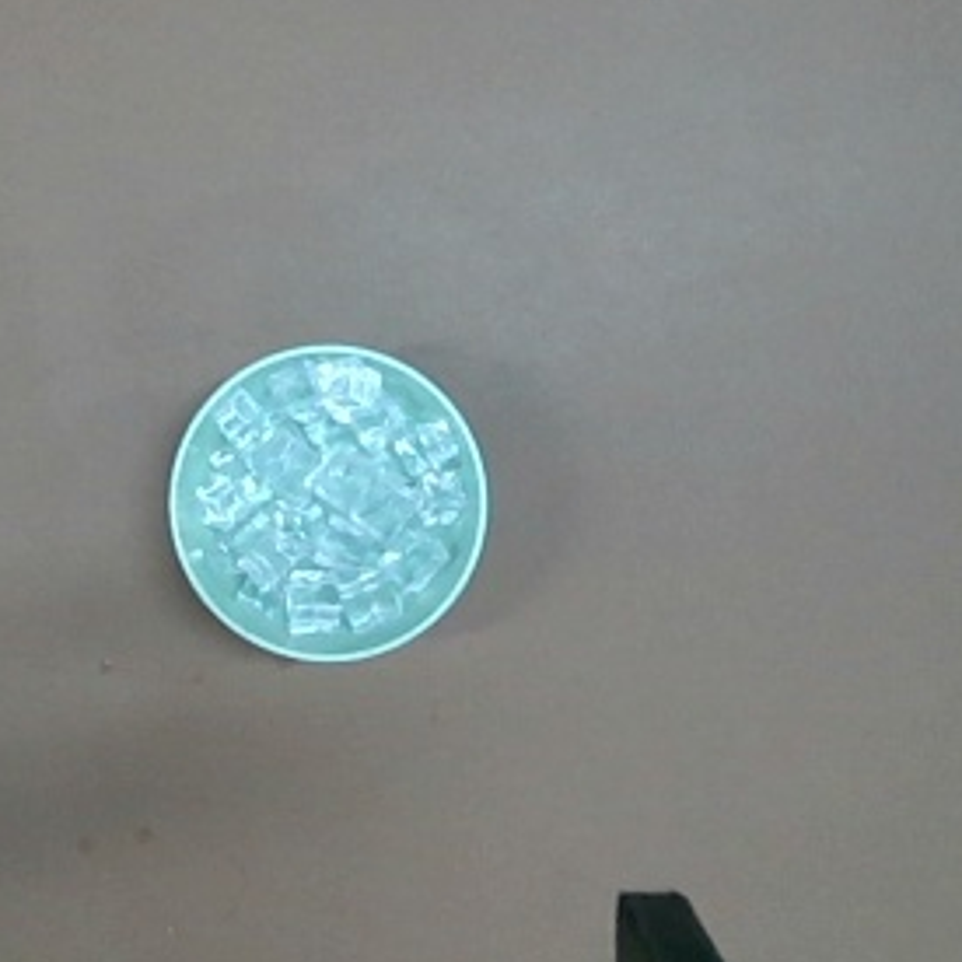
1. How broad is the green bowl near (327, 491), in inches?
5.4 in
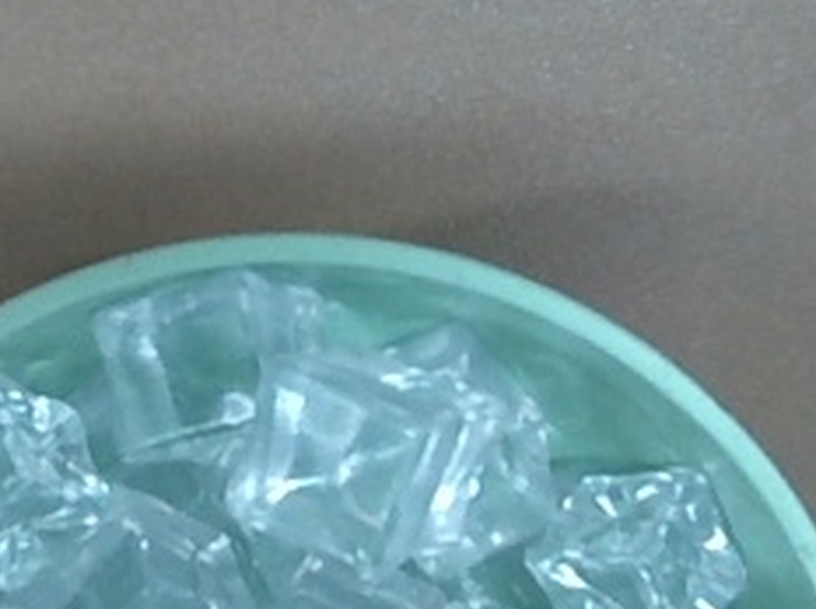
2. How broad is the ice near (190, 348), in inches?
1.0 in
